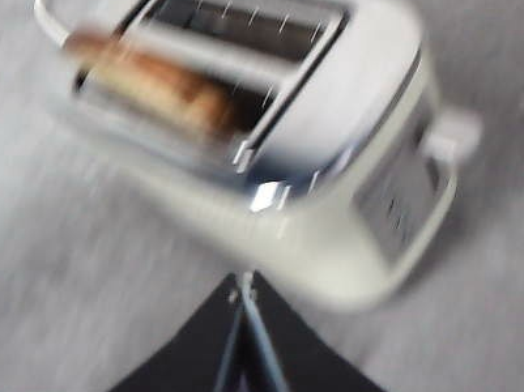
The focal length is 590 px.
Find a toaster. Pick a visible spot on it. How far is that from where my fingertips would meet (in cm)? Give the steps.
Where the fingertips would meet: at (248, 315), depth ≈ 12.3 cm
Toaster: at (326, 182), depth ≈ 28.6 cm
Forward = object depth - fingertip depth = 28.6 - 12.3 = 16.3 cm
Right of the fingertips ≈ 3.9 cm
Down from the fingertips ≈ -2.6 cm
Straight-line distance = sqrt(forward^2 + right^2 + down^2) = sqrt(16.3^2 + 3.9^2 + (-2.6)^2) = 17.0 cm
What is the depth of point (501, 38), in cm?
49.6
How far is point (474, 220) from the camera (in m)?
0.427
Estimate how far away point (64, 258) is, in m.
0.562
